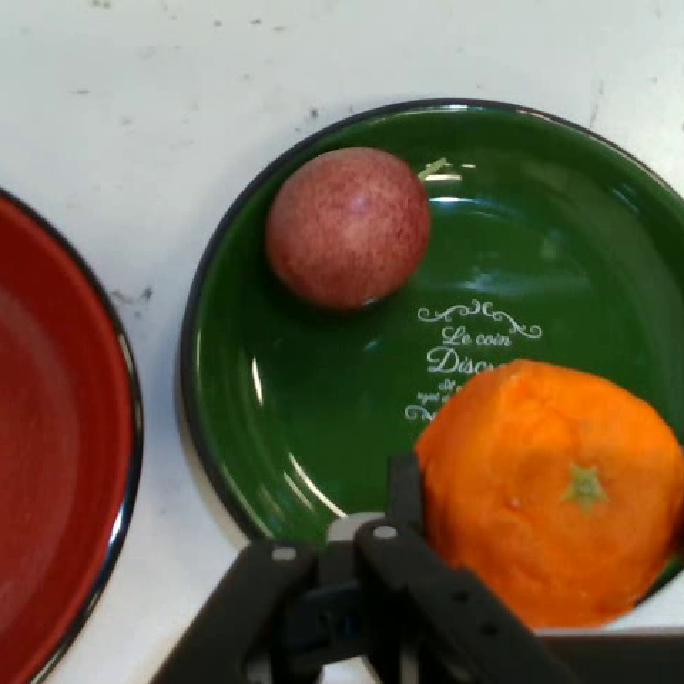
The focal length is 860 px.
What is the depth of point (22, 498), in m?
0.32
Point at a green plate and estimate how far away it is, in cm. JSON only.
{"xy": [315, 413], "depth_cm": 34.6}
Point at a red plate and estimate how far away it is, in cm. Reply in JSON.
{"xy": [0, 429], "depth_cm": 33.0}
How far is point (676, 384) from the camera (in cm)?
36.1
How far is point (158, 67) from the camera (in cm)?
39.8
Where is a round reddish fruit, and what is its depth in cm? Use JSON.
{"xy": [349, 227], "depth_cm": 31.7}
